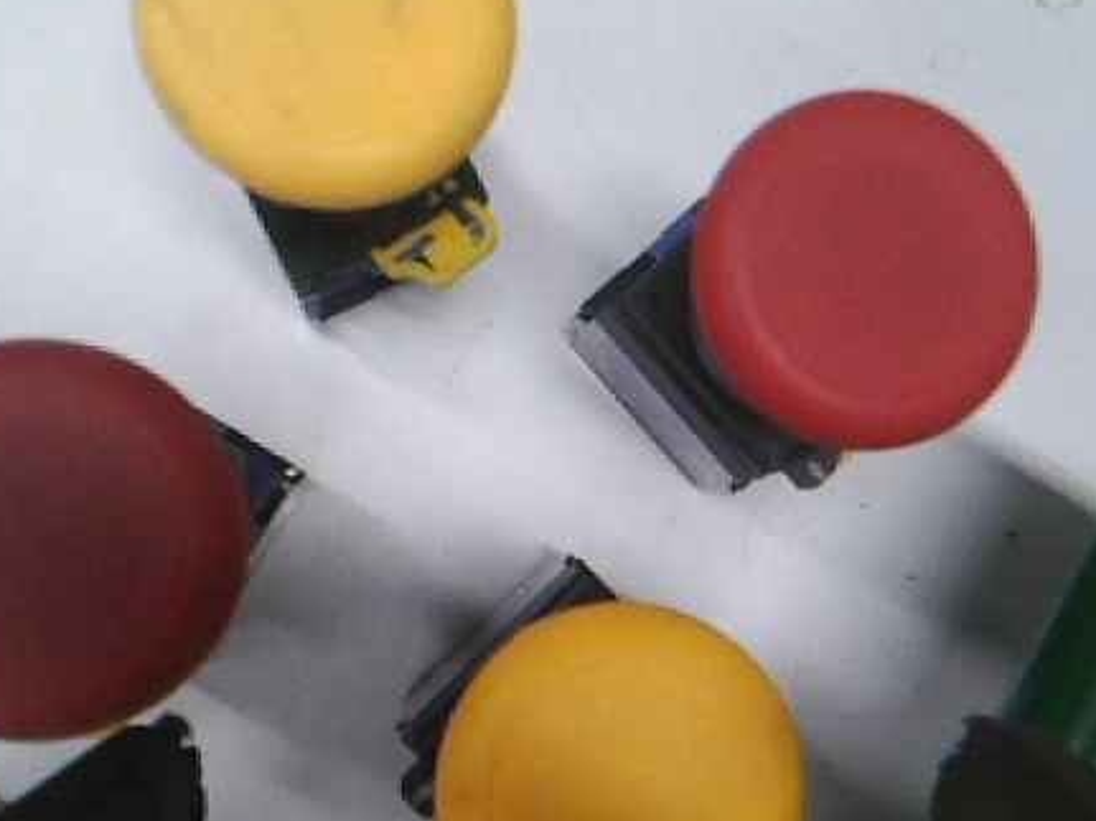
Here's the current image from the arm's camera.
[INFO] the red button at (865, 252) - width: 3.7 centimeters
